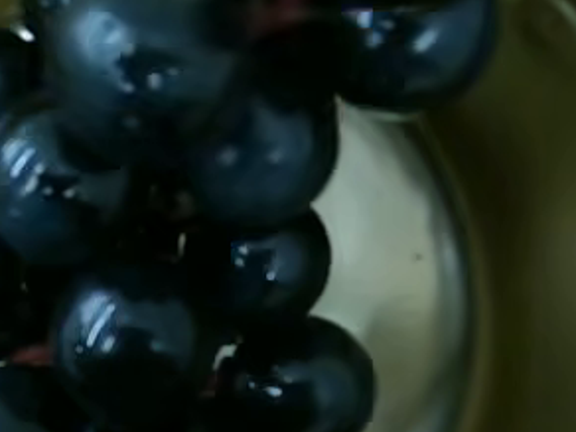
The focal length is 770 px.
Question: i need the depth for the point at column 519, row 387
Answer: 0.14 m or so.

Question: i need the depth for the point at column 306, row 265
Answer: 0.10 m or so.

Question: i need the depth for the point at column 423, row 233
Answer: 0.15 m or so.

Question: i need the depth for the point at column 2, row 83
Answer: 0.09 m or so.

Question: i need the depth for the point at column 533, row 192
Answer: 0.12 m or so.

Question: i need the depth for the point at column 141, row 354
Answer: 0.09 m or so.

